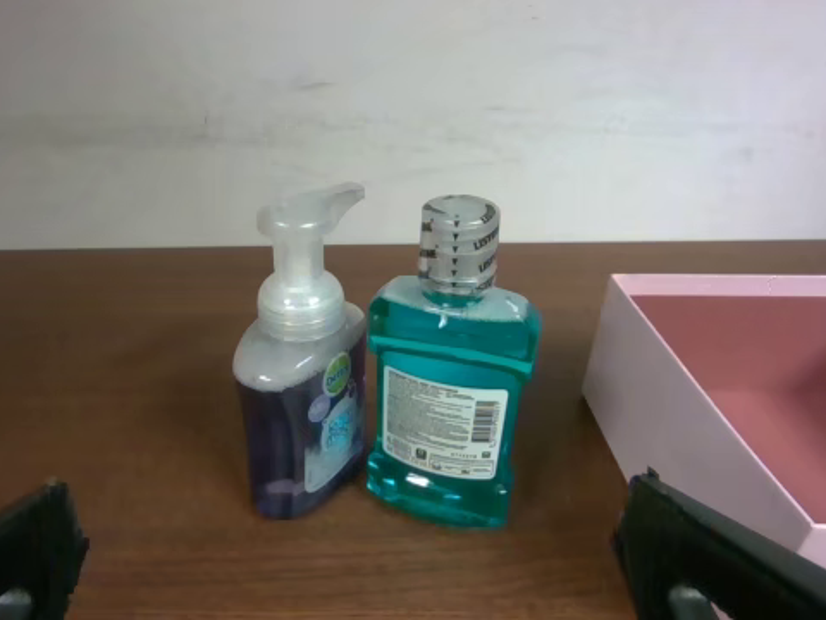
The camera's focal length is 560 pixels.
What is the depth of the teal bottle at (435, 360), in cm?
25.1
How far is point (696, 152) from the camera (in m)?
0.583
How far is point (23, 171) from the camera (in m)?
0.600
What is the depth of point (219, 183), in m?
0.606
